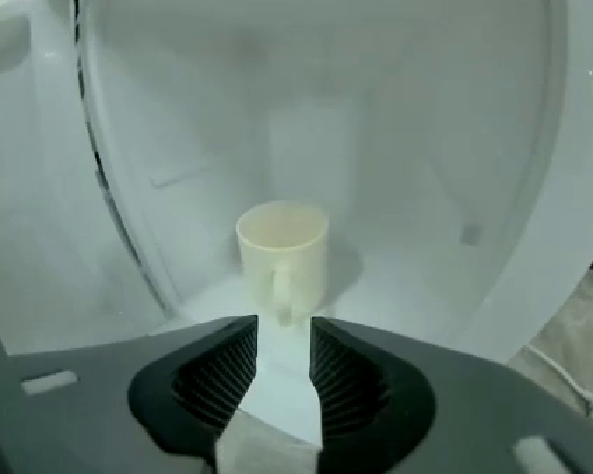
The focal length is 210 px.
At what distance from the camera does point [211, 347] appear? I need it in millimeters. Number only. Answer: 69
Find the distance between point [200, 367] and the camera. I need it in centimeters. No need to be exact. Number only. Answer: 6
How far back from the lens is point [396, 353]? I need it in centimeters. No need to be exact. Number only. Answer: 7
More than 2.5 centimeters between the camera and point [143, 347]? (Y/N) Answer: Y
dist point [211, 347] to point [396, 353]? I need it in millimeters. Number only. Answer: 67
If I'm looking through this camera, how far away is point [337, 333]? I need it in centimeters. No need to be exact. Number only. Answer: 9
